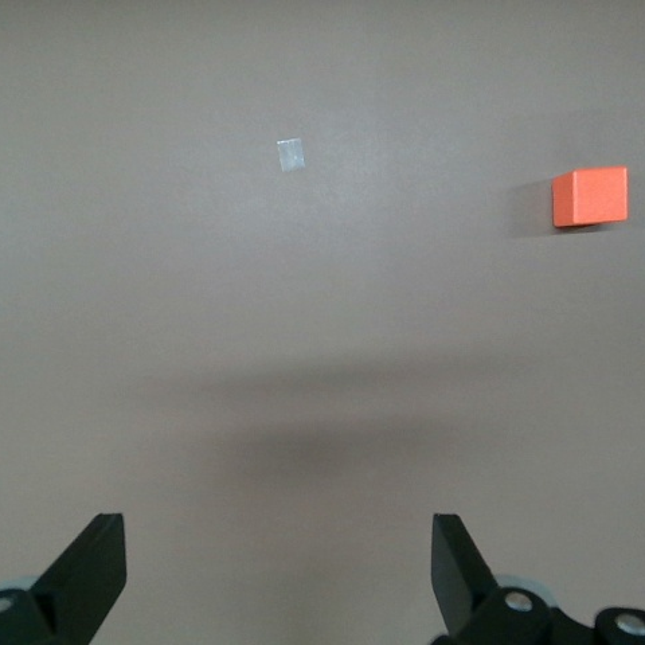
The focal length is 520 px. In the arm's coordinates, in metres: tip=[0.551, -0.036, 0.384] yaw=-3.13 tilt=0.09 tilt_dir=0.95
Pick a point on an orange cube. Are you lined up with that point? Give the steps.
Orange cube: at (591, 195)
Going straight down, the gripper lands at: (322, 329)
Error right in the image ≈ 0.249 m
Error up in the image ≈ 0.127 m
Image right, in the arm's axes = (cos(yaw), sin(yaw)) = (cos(-3.13), sin(-3.13)) = (-1.000, -0.012)
Image up, in the arm's axes = (-sin(yaw), cos(yaw)) = (0.012, -1.000)
Move = error right * image right + error up * image up = 0.249 * (-1.000, -0.012) + 0.127 * (0.012, -1.000) = (-0.247, -0.130) m
New position = tip + move = (0.551, -0.036) + (-0.247, -0.130) = (0.304, -0.166) m
Distance to move = sqrt((-0.247)^2 + (-0.130)^2) = 0.279 m
Lined up (within 0.02 m)? 0.279 >= 0.02, so no
